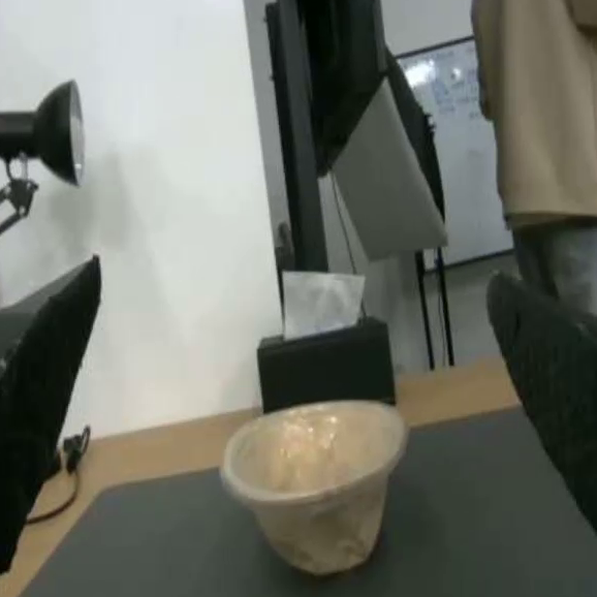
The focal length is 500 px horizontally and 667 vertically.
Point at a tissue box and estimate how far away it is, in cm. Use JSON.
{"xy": [345, 364], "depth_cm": 74.3}
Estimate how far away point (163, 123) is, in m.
0.93
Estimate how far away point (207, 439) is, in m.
0.80
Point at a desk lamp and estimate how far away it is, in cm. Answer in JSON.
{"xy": [45, 134], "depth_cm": 75.6}
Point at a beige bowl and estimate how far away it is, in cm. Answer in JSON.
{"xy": [311, 467], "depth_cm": 47.9}
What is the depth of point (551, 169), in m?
1.22
